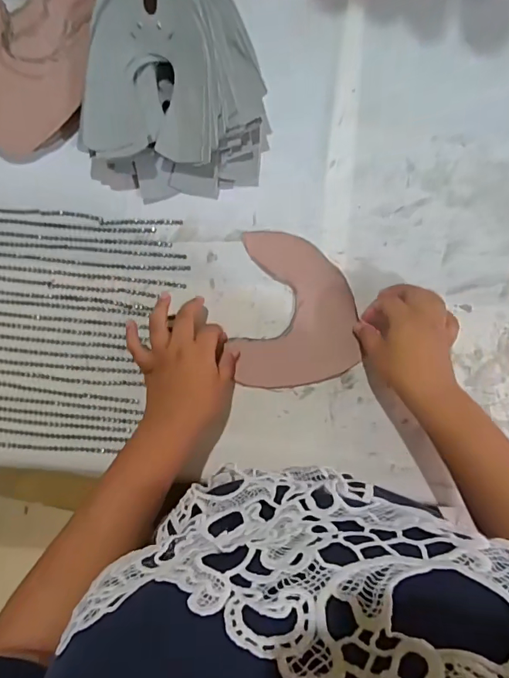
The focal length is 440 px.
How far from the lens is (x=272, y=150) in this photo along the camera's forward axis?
0.500 metres

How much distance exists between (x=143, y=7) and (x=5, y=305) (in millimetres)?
341

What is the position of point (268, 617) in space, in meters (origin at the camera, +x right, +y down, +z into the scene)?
(0.006, 0.111, 0.171)

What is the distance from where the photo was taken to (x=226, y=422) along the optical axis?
451 millimetres

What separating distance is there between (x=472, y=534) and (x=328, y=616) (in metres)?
0.081

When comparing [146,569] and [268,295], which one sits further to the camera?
[268,295]

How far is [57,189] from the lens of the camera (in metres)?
0.490

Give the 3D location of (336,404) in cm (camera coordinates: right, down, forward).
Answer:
(8.6, 6.9, 46.3)

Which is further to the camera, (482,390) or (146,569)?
(482,390)

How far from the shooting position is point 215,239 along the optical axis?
0.487 meters

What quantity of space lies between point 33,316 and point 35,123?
217mm

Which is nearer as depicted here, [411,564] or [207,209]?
[411,564]

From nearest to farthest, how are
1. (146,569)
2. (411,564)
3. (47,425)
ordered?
(411,564)
(146,569)
(47,425)

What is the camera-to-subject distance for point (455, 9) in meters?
0.524

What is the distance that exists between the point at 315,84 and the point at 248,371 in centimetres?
33.7

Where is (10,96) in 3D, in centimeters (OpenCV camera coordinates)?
(-27.3, -27.0, 48.7)

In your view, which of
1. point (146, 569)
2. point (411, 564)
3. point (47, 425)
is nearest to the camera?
point (411, 564)

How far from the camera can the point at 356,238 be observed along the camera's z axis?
0.490 metres

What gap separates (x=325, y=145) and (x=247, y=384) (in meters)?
0.283

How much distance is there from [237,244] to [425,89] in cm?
27.8

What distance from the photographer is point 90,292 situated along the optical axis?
478mm

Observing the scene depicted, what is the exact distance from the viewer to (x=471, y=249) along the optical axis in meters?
0.487

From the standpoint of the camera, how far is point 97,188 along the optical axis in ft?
1.608
